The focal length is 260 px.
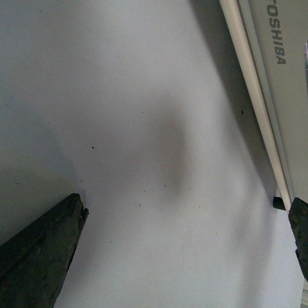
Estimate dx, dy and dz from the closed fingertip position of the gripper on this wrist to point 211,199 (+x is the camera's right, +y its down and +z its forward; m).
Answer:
(0.033, 0.015, 0.097)

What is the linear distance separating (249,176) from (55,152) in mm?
228

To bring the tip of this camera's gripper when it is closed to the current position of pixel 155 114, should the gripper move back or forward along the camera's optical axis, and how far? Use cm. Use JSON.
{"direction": "forward", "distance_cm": 3.3}

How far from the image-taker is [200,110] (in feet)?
0.569

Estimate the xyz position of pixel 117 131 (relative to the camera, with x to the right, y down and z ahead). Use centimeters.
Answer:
(-1.6, -1.0, 11.4)

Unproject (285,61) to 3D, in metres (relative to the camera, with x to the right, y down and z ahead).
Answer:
(0.079, -0.055, 0.151)

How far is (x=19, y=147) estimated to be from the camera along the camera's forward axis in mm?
82

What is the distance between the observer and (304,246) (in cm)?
8.7

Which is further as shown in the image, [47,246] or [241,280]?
[241,280]

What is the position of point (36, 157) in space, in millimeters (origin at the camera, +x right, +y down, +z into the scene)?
(-40, 1, 87)

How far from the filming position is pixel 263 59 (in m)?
0.156

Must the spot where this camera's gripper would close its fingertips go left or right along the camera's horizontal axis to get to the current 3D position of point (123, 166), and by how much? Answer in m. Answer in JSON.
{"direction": "left", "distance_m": 0.026}

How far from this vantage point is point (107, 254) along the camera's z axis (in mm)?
113

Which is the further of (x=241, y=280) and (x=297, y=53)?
(x=241, y=280)

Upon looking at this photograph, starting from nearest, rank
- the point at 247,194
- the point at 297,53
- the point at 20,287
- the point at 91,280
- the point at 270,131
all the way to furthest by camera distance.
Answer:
the point at 20,287, the point at 91,280, the point at 297,53, the point at 270,131, the point at 247,194

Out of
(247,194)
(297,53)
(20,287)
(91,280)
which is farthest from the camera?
(247,194)

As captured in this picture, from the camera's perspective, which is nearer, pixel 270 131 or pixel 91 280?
pixel 91 280

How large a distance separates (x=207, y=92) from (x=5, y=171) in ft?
0.459

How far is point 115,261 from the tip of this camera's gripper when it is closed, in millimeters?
45

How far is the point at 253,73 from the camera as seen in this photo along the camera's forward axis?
163mm

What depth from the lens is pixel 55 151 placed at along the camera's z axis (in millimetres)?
92

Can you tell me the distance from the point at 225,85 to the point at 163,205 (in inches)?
4.46

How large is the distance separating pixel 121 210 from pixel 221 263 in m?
0.150

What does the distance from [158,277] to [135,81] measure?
0.359 feet

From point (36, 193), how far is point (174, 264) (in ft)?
0.350

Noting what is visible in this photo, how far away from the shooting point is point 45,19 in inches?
3.40

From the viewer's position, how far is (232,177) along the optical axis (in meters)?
0.232
